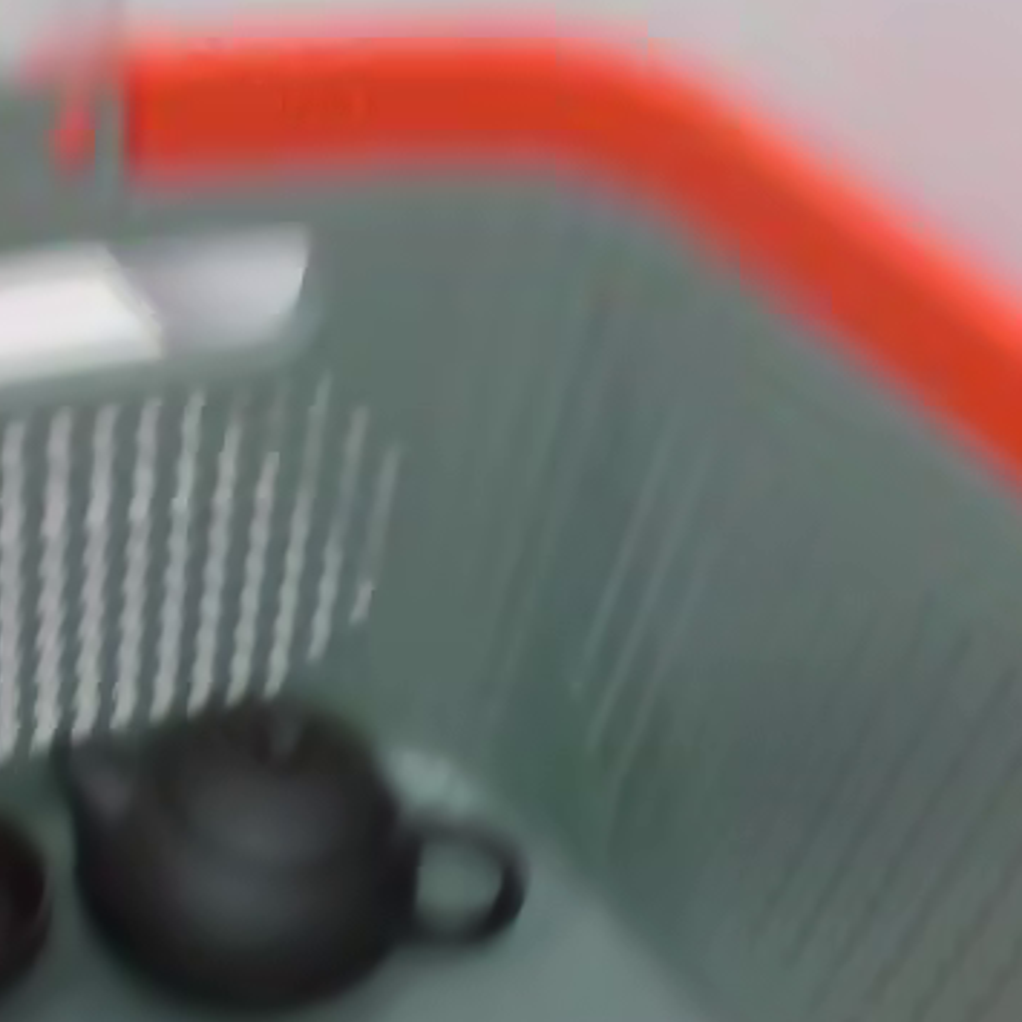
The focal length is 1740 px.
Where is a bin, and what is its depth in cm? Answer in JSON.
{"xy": [689, 695], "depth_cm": 39.7}
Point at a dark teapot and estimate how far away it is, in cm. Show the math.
Location: (272, 853)
Edge pixels: (256, 703), (330, 993)
Apparent size = sqrt((330 - 256)**2 + (993 - 703)**2) = 299 px
Actual size ~ 6.8 cm
Depth = focal length * actual size / apparent size = 1740 * 6.8 / 299 = 39.6 cm
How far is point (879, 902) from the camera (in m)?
0.367
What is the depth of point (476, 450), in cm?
40.6
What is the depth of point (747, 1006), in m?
0.410
